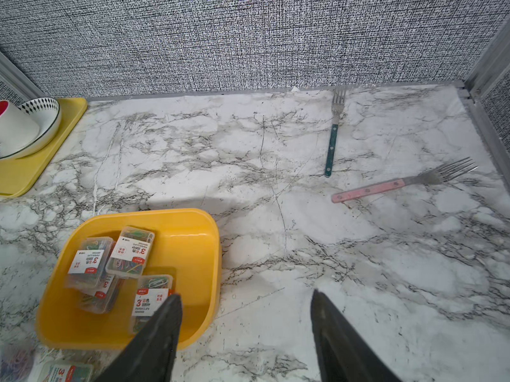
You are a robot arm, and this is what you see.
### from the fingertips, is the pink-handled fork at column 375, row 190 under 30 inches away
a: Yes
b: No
a

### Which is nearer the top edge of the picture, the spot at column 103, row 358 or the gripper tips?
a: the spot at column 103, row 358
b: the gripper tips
b

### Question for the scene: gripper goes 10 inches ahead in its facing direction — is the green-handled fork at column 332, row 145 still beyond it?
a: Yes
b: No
a

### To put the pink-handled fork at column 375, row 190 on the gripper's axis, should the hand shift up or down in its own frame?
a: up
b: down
b

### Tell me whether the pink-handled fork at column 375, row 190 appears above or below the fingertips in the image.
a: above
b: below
a

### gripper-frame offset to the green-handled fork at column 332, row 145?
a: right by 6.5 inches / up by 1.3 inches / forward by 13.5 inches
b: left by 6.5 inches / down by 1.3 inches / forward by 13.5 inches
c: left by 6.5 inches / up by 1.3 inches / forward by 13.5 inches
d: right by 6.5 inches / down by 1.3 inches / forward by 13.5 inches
d

